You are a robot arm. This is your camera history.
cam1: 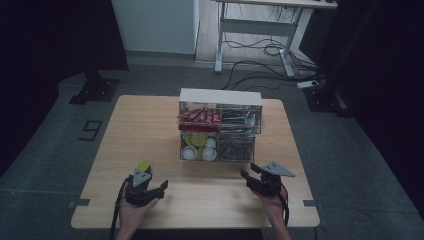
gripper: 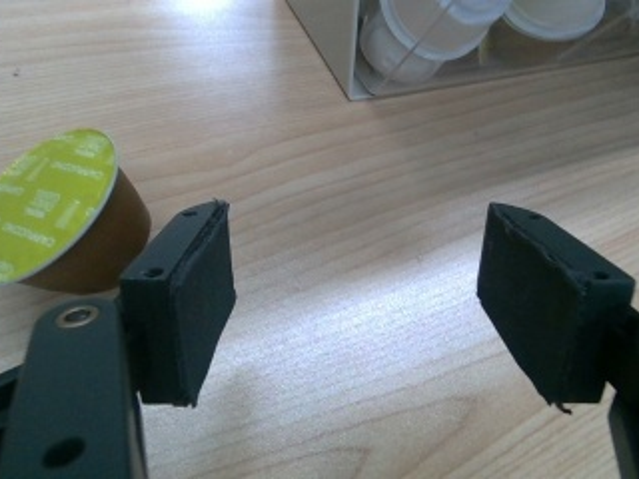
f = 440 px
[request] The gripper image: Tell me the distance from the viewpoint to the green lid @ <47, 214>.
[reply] 12.3 centimetres
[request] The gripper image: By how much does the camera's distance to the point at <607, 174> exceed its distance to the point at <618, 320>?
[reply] 13.4 centimetres
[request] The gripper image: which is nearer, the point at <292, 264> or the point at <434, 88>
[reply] The point at <292, 264>
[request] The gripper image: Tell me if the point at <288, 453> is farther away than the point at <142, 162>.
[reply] No
